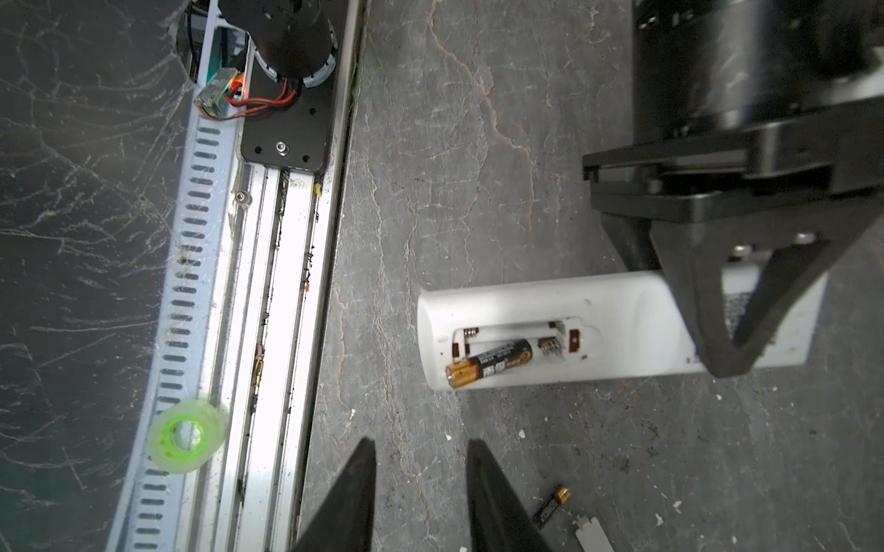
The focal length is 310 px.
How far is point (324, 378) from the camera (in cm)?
27.5
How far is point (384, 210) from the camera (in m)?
0.288
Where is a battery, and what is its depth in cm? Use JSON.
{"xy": [514, 353], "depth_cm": 14.6}
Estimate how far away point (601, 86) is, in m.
0.322
